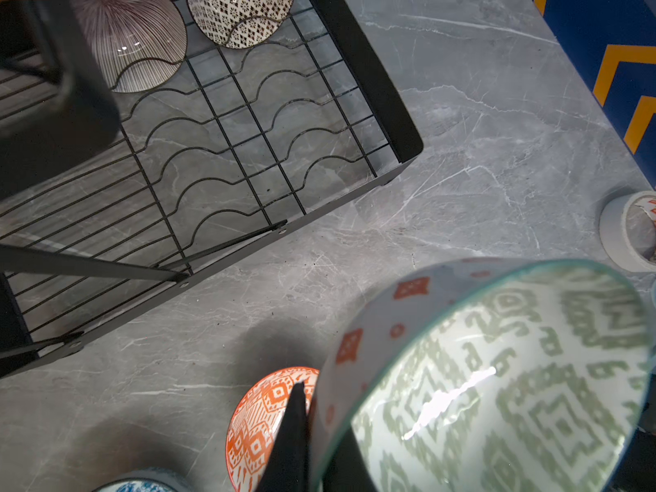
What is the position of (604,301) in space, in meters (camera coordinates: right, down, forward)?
(0.088, 0.016, 0.093)

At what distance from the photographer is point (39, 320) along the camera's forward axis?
0.854ft

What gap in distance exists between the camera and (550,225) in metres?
0.360

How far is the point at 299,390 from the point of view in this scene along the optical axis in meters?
0.083

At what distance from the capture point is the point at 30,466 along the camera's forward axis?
0.249m

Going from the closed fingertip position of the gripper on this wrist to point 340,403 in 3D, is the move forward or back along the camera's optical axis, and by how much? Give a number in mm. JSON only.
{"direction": "back", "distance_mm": 31}

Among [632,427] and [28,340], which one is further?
[28,340]

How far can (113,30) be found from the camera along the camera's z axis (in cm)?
26.5

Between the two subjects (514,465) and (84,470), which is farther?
(84,470)

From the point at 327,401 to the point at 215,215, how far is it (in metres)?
0.267

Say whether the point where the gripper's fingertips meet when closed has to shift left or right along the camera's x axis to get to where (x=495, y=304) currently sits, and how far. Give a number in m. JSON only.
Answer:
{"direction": "right", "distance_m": 0.073}

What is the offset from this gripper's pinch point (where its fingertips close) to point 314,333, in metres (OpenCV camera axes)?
(-0.010, 0.039, 0.207)

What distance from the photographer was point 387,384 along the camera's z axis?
12.4 cm

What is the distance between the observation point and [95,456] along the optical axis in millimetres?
259

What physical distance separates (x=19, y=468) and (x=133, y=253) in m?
0.209

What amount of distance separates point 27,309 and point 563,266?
410mm

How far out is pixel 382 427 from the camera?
0.123 m

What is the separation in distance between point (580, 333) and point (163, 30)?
39.1cm

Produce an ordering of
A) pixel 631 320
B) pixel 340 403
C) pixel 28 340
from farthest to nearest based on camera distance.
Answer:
pixel 28 340, pixel 631 320, pixel 340 403

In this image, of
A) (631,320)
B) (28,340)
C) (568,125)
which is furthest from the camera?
(568,125)

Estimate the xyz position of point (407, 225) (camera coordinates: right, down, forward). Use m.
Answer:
(0.093, -0.023, 0.332)

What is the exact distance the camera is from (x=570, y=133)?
1.246ft

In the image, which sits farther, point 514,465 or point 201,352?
point 201,352

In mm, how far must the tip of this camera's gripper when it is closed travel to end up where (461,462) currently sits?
80

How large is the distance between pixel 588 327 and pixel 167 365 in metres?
0.322

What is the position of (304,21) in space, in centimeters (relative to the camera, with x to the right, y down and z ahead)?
(-2.9, -25.4, 32.8)

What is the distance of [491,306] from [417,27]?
0.386 metres
